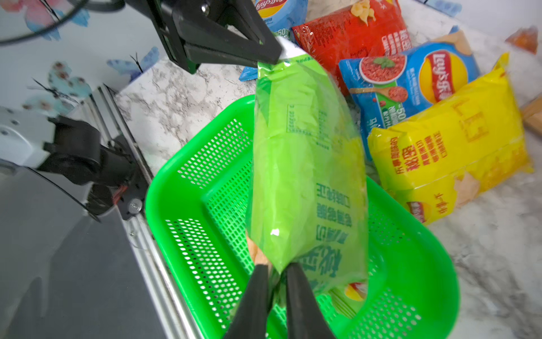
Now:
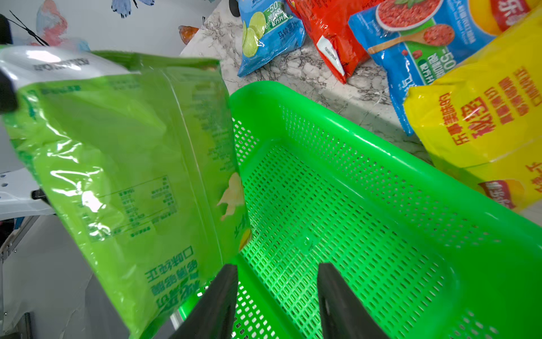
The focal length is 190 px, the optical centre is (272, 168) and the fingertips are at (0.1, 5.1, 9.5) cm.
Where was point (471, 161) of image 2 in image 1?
[403, 186]
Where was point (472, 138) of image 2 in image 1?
[406, 171]
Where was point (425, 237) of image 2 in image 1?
[369, 236]
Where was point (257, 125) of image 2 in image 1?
[253, 129]
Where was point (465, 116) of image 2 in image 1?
[403, 155]
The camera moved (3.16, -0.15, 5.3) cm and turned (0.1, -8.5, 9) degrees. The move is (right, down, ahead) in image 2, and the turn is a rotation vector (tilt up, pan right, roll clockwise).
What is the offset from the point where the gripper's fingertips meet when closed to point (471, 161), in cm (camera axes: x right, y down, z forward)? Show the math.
In image 1: (403, 186)
Lens distortion: small
Without the rotation = (403, 186) rotated by (-0.1, 8.5, -9) degrees = (451, 163)
Disparity in x = 451 - 471 = -20 px
Pixels from centre = 451 - 272 = 179 px
Depth = (focal length * move right - pixels from centre * move ahead) / disparity = (190 * 3.16 - 179 * 5.3) / (-20) = (600.4 - 948.7) / (-20) = -348.3 / (-20) = 17.4 cm
Right of the camera = (x - centre x) * depth / focal length = (471 - 272) * 17.4 / 190 = 18.2 cm
Down from the camera = (y - centre y) * depth / focal length = (161 - 168) * 17.4 / 190 = -0.6 cm
From the fingertips = (right, down, depth) - fingertips = (18.2, -0.6, 17.4) - (0.1, 5.1, 9.5) = (18.1, -5.7, 7.9) cm
Between the fingers? no
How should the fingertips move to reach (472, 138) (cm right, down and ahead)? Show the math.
In image 1: (406, 171)
Lens distortion: small
Without the rotation = (406, 171) rotated by (-0.1, 8.5, -9) degrees = (452, 146)
Disparity in x = 452 - 472 = -20 px
Pixels from centre = 452 - 272 = 180 px
Depth = (focal length * move right - pixels from centre * move ahead) / disparity = (190 * 3.16 - 180 * 5.3) / (-20) = (600.4 - 954) / (-20) = -353.6 / (-20) = 17.7 cm
Right of the camera ≈ 18.7 cm
Down from the camera ≈ -2.6 cm
From the fingertips = (right, down, depth) - fingertips = (18.7, -2.6, 17.7) - (0.1, 5.1, 9.5) = (18.6, -7.7, 8.2) cm
Between the fingers? no
